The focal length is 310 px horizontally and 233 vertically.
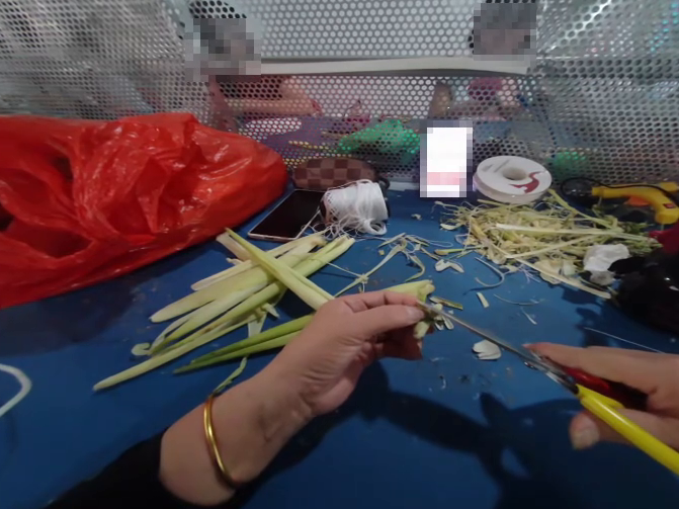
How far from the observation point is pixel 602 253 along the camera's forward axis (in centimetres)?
32.3

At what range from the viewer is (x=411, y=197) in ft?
1.764

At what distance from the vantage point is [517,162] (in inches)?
17.73

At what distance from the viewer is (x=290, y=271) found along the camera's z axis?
1.208 ft

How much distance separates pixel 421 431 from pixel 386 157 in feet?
1.735

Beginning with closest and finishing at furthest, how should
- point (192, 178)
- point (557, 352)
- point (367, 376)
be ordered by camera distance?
point (557, 352) → point (367, 376) → point (192, 178)

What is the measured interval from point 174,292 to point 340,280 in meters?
0.198

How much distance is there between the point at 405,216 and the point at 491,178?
5.96 inches

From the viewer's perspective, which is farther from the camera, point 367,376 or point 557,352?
point 367,376

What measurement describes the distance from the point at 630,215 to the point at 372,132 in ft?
1.576

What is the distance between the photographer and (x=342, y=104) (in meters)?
0.967

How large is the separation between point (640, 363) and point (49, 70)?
6.411 feet

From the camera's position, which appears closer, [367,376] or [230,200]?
[367,376]

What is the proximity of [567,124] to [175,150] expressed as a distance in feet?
1.988

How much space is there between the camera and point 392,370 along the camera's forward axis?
0.962 feet

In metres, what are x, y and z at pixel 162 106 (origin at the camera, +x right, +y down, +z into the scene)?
(-0.684, -0.774, 1.259)

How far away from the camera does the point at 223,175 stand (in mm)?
429

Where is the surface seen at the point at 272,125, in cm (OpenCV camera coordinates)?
(-19.3, -50.4, 90.3)

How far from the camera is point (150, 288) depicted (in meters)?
0.420

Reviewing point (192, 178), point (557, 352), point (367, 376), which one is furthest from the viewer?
point (192, 178)

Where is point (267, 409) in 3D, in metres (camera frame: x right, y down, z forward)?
(-0.040, 0.120, 0.205)

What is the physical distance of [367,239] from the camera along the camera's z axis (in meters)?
0.446
